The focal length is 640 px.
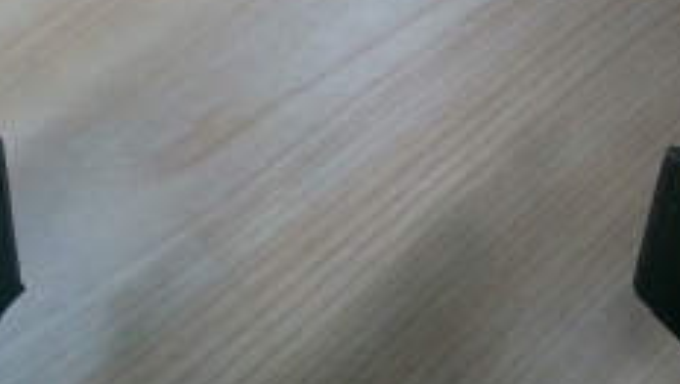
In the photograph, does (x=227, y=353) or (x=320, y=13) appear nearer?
(x=227, y=353)

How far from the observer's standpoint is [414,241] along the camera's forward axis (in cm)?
13.2

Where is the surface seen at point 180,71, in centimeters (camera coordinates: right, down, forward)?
(-3.6, -2.7, 13.8)

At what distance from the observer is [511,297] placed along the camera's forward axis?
0.13 metres

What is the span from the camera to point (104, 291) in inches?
4.81

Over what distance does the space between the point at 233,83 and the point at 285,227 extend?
35 mm

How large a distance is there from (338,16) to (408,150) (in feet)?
0.12

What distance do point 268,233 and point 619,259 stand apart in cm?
7.1

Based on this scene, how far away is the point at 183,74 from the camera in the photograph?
5.43 inches

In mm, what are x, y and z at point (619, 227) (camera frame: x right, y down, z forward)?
(57, 7, 138)

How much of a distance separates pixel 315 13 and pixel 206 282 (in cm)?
6.6

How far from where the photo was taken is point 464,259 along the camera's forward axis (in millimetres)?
132

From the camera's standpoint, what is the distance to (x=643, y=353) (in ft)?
0.43

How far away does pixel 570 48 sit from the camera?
0.15 metres

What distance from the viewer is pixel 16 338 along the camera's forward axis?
11.8 centimetres

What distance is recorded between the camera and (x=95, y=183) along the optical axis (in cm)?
12.8

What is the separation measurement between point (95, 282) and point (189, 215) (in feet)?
0.07

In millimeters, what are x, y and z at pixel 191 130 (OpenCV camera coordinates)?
(-32, -13, 134)

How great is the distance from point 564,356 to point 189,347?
0.07 metres
